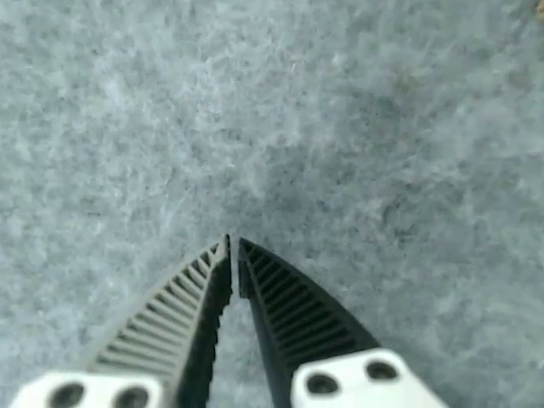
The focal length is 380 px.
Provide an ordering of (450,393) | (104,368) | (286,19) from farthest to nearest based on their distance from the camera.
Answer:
(450,393), (286,19), (104,368)

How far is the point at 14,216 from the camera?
0.12 metres

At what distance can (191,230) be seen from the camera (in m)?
0.12

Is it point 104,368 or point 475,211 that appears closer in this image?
point 104,368

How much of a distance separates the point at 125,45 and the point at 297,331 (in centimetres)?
9.1

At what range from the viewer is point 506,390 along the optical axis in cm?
13.7

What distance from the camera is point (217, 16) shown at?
110 mm

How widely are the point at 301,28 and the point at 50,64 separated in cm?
7.2

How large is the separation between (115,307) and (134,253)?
19mm

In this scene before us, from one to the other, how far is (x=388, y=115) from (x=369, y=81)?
12 millimetres

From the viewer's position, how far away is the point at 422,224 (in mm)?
124

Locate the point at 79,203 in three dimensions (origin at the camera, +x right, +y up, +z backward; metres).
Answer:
(-0.058, 0.001, -0.115)

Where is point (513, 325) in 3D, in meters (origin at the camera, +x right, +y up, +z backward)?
(0.084, -0.042, -0.133)

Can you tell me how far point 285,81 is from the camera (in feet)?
0.38

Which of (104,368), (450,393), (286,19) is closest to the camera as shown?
(104,368)

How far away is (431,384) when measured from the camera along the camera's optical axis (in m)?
0.13

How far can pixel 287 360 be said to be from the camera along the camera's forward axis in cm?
7.9

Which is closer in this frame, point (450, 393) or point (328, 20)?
point (328, 20)

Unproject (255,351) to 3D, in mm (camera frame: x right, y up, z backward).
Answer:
(-5, -49, -128)

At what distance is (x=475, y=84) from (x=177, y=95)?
9.1 cm

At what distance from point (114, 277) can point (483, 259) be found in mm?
120

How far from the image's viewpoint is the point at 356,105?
0.383 ft
